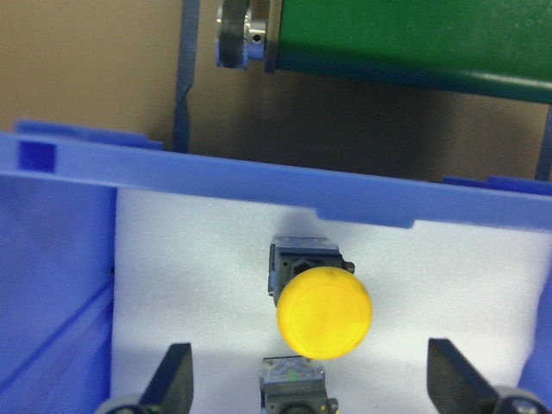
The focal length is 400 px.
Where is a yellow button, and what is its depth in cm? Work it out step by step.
Position in the image: (324, 305)
Edges: (278, 318), (371, 307)
Size in the image = √((371 − 278)² + (318 − 307)²) = 94 px
Actual size ≈ 3.8 cm
Distance = focal length × actual size ÷ size in the image = 400 × 3.8 ÷ 94 = 16.2 cm
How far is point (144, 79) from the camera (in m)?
0.24
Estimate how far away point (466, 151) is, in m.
0.26
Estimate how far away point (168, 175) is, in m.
0.11
